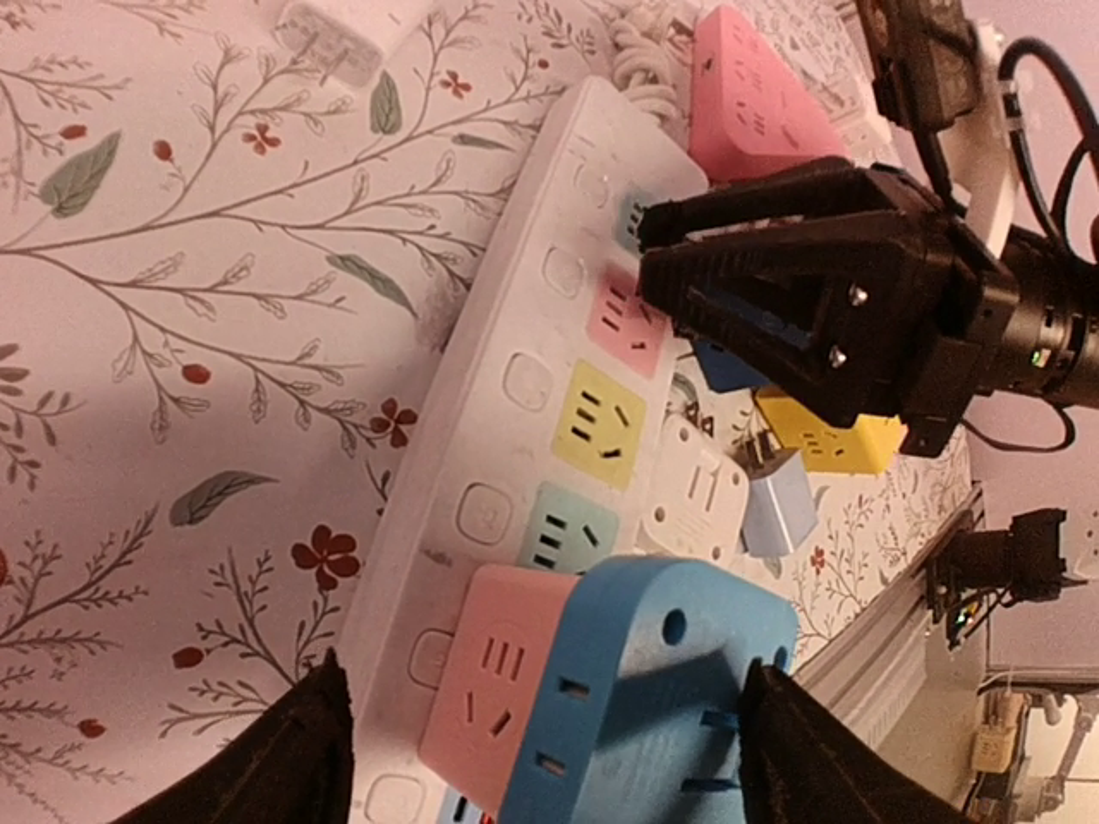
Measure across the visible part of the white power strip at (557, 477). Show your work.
True span ≈ 7.7 cm
Endpoints: (419, 426), (641, 509)
Apparent span = √((641 − 419)² + (509 − 426)²) = 237 px
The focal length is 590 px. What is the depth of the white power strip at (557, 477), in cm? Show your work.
Distance from the camera = focal length × true span / apparent span = 590 × 7.7 / 237 = 19.2 cm
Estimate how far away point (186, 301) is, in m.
0.142
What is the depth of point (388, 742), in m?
0.128
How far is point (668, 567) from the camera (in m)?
0.084
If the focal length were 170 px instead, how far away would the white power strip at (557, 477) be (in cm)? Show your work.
Distance from the camera = focal length × true span / apparent span = 170 × 7.7 / 237 = 5.5 cm
